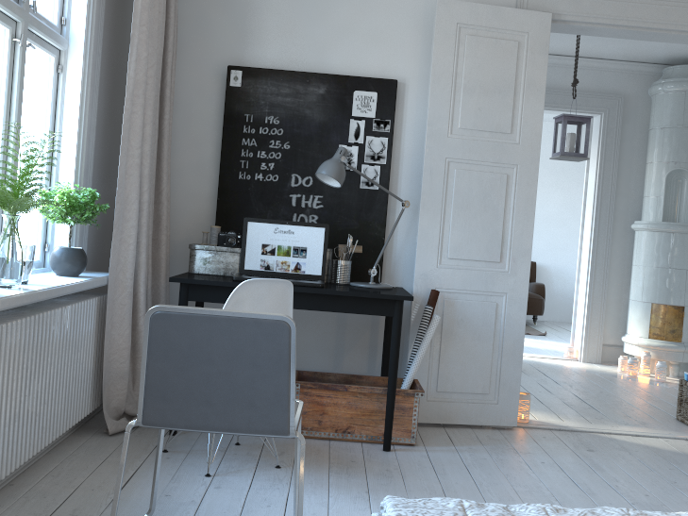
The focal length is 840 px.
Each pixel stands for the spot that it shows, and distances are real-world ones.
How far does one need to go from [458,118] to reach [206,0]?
156 centimetres

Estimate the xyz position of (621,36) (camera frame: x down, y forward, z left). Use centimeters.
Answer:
(-130, 488, -163)

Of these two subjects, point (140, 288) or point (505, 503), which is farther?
point (140, 288)

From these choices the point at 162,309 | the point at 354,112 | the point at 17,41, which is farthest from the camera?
the point at 354,112

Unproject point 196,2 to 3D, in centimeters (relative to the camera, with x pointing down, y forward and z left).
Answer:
(-143, 468, 82)

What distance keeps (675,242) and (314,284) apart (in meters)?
4.37

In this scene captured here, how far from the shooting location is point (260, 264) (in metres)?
4.35

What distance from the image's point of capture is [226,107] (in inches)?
183

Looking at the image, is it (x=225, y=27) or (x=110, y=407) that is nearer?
(x=110, y=407)

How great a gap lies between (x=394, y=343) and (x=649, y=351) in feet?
13.4

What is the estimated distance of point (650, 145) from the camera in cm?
750

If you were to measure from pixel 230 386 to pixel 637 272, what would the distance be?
19.3 feet

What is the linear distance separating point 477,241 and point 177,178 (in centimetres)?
171

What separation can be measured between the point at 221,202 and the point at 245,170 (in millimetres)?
225

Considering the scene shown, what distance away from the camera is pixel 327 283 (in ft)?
14.6

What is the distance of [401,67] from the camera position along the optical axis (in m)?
4.71

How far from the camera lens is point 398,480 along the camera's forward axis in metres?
3.58

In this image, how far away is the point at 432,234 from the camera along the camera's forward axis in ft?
15.0

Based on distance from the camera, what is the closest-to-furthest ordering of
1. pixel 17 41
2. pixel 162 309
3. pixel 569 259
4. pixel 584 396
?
pixel 162 309
pixel 17 41
pixel 584 396
pixel 569 259

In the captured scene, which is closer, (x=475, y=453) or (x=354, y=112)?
(x=475, y=453)

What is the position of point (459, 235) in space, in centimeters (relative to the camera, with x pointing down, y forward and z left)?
(-13, 460, -63)

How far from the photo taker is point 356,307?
4.03 meters

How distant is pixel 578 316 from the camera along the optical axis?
798cm
